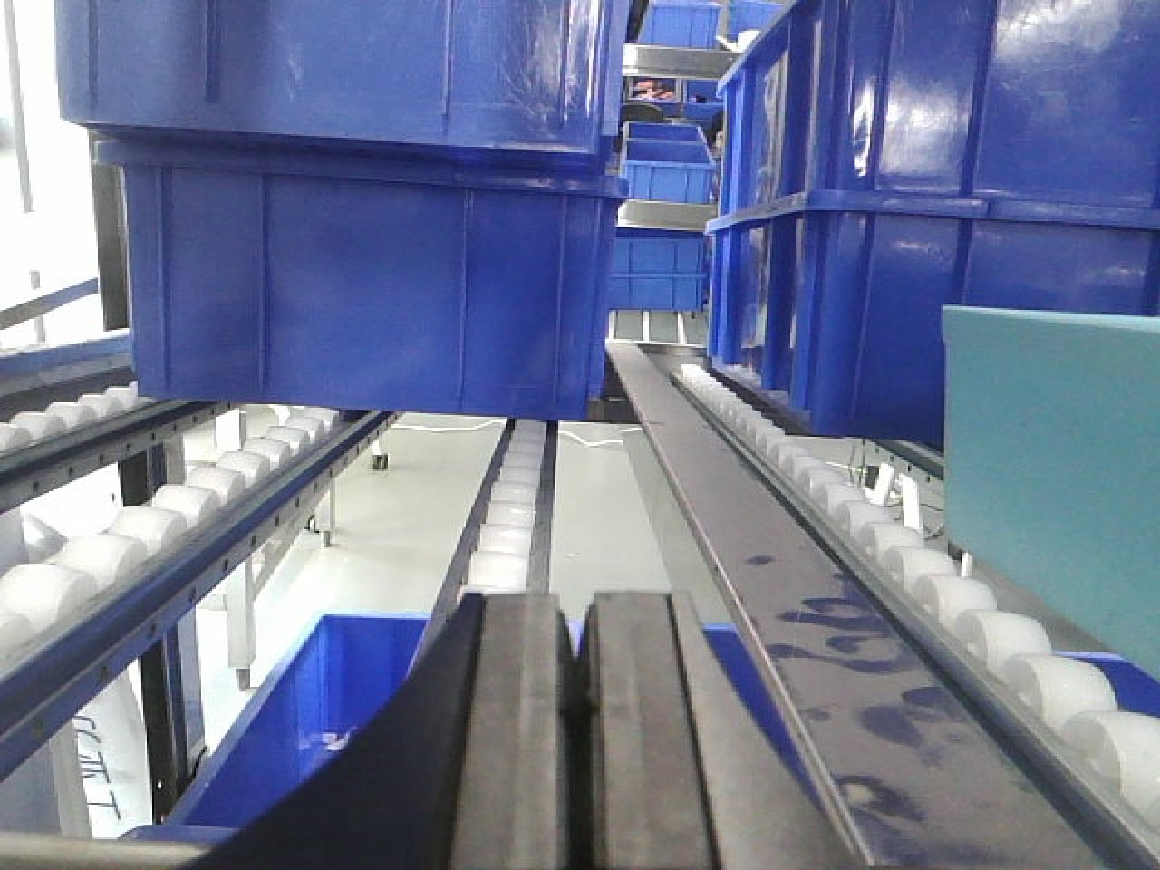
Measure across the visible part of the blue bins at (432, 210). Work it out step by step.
Physical size ≈ 32.0 cm
Edge pixels: (127, 210), (615, 210)
Size in pixels = 615 - 127 = 488 px
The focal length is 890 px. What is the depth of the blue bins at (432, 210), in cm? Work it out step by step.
Depth = focal length × physical size / size in pixels = 890 × 32.0 / 488 = 58.4 cm
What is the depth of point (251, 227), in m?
0.60
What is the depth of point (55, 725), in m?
0.30
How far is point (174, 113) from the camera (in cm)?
54.3
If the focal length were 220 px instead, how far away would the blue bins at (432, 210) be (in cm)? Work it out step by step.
Depth = focal length × physical size / size in pixels = 220 × 32.0 / 488 = 14.4 cm
